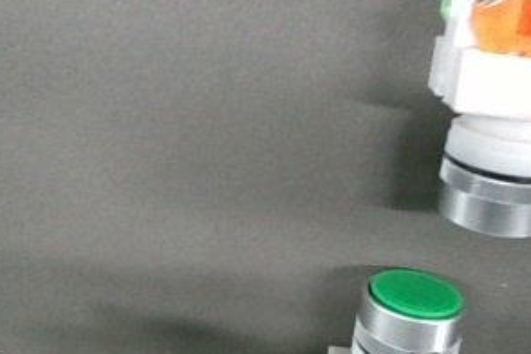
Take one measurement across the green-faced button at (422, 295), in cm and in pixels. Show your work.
Actual size ~ 2.5 cm
Endpoints: (369, 286), (463, 302)
Apparent size = sqrt((463 - 369)**2 + (302 - 286)**2) = 95 px
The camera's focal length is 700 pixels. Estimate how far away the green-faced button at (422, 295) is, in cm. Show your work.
Depth = focal length * actual size / apparent size = 700 * 2.5 / 95 = 18.4 cm
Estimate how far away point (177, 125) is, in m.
0.189
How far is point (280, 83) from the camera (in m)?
0.185
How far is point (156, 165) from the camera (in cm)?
19.2
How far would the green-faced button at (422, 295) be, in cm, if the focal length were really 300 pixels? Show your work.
Depth = focal length * actual size / apparent size = 300 * 2.5 / 95 = 7.9 cm
